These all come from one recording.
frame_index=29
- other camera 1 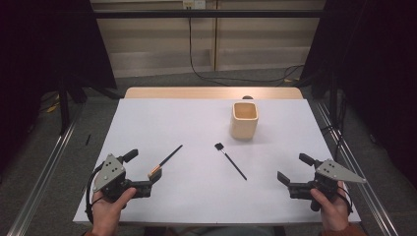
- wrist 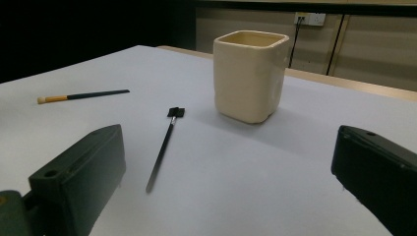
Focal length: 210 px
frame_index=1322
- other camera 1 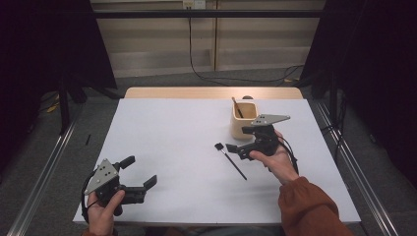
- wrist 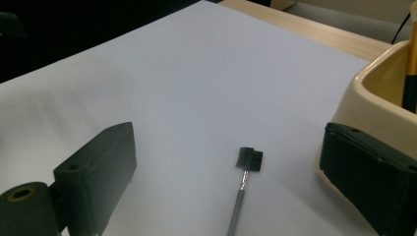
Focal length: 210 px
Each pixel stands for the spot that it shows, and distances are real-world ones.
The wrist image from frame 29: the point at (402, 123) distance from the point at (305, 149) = 15.9 centimeters.
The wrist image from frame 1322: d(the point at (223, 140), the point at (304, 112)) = 10.5 centimeters.
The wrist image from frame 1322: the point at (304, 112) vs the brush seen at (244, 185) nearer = The brush seen at (244, 185).
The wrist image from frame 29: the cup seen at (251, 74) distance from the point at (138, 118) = 18.3 centimeters.
